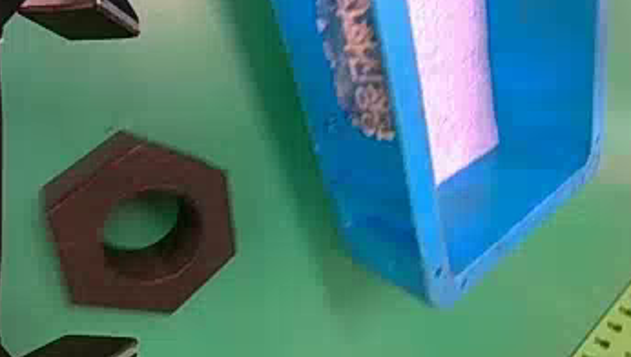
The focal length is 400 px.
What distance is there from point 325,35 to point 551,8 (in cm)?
20.0

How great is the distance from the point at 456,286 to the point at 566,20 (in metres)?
0.230

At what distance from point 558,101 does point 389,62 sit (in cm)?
23.1

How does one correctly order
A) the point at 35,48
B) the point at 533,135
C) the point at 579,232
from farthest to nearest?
the point at 579,232 → the point at 533,135 → the point at 35,48

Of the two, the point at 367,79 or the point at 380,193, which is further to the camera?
the point at 380,193

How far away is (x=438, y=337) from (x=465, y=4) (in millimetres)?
356

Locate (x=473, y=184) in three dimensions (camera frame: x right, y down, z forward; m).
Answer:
(0.145, 0.006, 0.354)

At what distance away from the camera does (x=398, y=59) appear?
0.193m

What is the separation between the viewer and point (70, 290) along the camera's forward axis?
0.187 m

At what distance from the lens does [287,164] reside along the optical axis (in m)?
0.291

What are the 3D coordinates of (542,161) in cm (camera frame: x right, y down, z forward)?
(21.1, -1.6, 35.7)

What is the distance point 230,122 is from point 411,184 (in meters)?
0.123

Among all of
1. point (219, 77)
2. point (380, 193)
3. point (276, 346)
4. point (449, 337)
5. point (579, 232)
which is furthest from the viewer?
point (579, 232)

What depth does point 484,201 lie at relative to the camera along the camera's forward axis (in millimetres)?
331

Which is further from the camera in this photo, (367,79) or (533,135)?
(533,135)

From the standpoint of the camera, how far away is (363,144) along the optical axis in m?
0.270

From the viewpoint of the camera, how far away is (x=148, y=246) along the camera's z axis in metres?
0.248

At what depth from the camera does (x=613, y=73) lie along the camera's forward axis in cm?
52.7

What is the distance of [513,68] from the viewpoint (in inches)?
14.03

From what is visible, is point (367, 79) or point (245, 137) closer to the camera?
point (367, 79)

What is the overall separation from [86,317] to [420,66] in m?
0.298

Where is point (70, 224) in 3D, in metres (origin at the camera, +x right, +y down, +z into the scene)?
(-0.110, 0.021, 0.181)

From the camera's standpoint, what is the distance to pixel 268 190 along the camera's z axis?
0.288m
